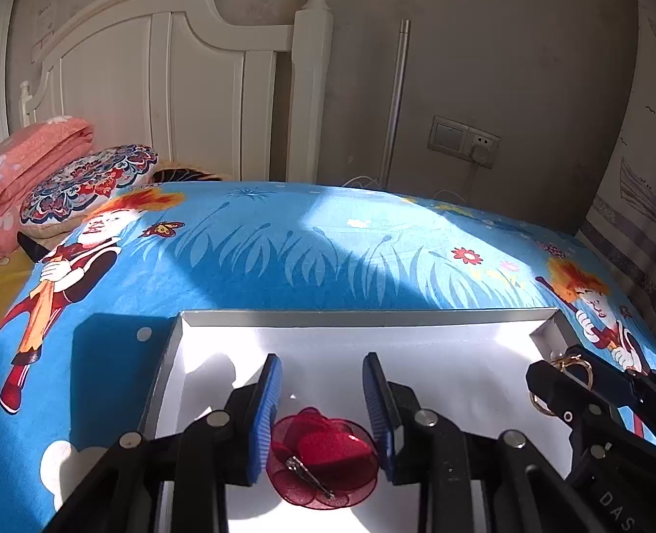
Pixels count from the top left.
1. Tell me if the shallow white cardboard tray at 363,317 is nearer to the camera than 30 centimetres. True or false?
True.
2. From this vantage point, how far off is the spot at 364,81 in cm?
About 60.8 centimetres.
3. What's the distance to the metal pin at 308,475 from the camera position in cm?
About 7.3 centimetres.
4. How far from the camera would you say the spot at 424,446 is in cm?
About 6.4 centimetres.
